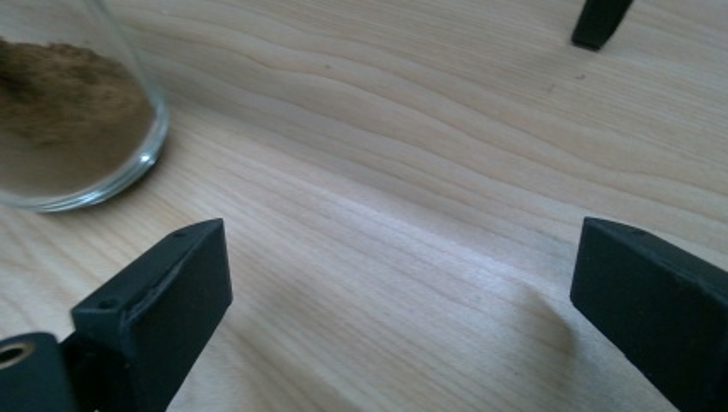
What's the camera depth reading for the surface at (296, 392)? 3.9 inches
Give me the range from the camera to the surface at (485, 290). 4.4 inches
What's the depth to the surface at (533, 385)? 3.9 inches
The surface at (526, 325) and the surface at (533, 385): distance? 0.6 inches
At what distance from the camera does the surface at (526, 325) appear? 4.2 inches
